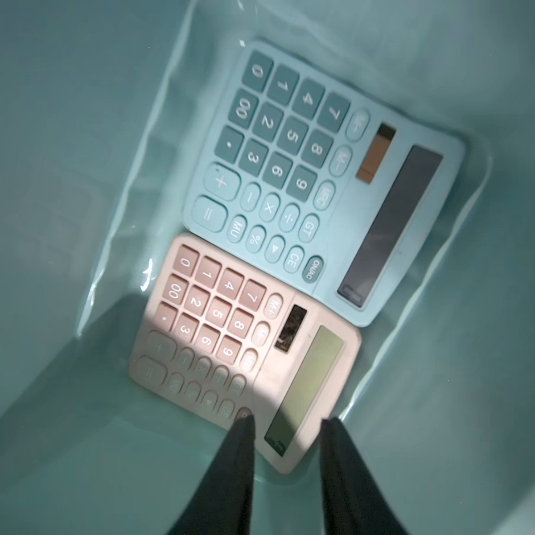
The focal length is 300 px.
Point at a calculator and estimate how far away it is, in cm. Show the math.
Location: (323, 179)
Edge pixels: (208, 132), (424, 239)
Size in the image = sqrt((424 - 208)^2 + (239 - 132)^2) = 241 px
Physical size ≈ 14.7 cm
Distance from the camera = focal length * physical size / size in the image = 300 * 14.7 / 241 = 18.3 cm
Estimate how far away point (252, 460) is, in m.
0.087
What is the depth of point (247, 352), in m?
0.211
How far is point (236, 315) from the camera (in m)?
0.206
